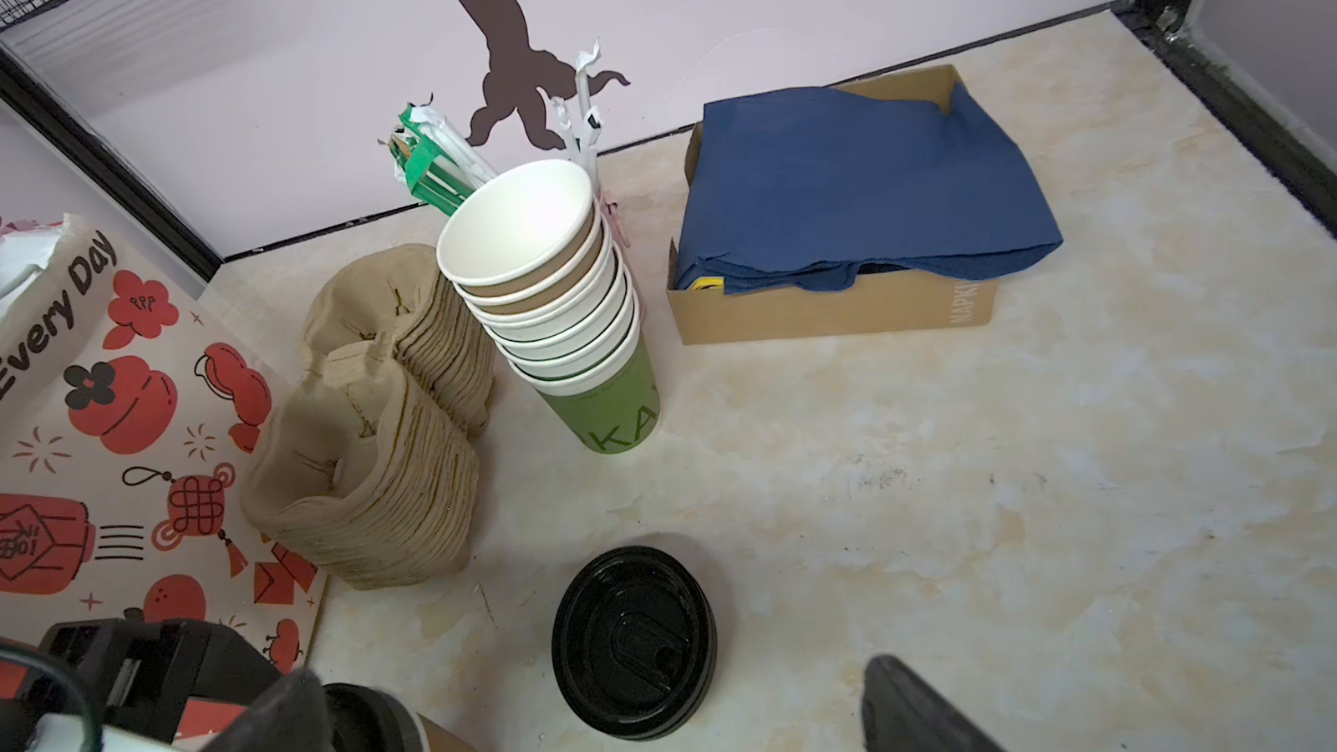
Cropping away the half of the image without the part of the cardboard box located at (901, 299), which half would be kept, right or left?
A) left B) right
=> B)
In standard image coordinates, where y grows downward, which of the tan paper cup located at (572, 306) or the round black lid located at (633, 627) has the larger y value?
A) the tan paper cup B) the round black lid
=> B)
